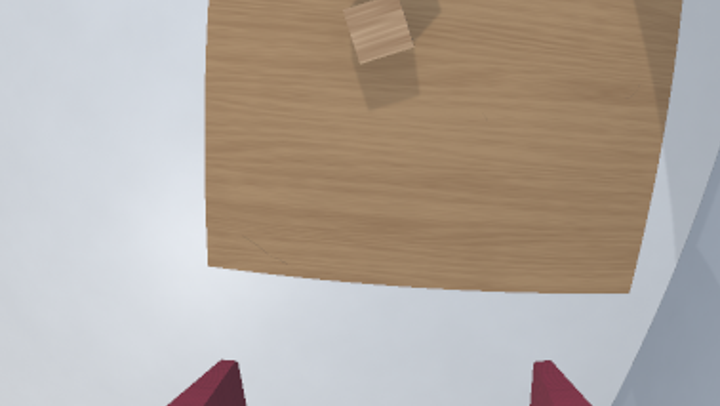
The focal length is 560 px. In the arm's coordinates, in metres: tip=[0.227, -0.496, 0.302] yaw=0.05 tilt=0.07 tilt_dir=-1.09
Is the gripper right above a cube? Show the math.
Cube: pixel (378, 27)
Spot straight below the gripper: (396, 132)
Error right in the picture ≈ -0.008 m
Error up in the picture ≈ 0.073 m
Picture right, in the arm's axes = (cos(yaw), sin(yaw)) = (cos(0.05), sin(0.05)) = (0.999, 0.050)
Picture up, in the arm's axes = (-sin(yaw), cos(yaw)) = (-0.050, 0.999)
Move = error right · picture right + error up · picture up = -0.008 · (0.999, 0.050) + 0.073 · (-0.050, 0.999) = (-0.012, 0.073) m
Target = tip + move = (0.227, -0.496) + (-0.012, 0.073) = (0.215, -0.423) m
Distance to move = √((-0.012)² + 0.073²) = 0.074 m
Lined up (within 0.02 m)? 0.074 ≥ 0.02, so no
